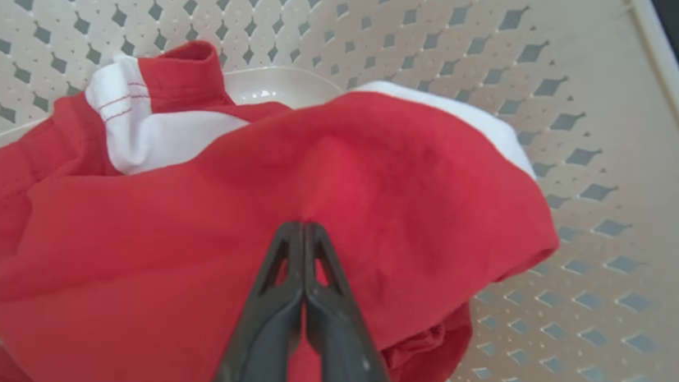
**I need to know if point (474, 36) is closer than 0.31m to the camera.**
Yes.

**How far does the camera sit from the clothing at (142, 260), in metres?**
0.123m.

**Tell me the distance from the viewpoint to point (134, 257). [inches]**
4.8in.

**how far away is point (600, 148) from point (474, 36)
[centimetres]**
5.3cm.

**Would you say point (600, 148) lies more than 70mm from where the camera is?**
Yes.

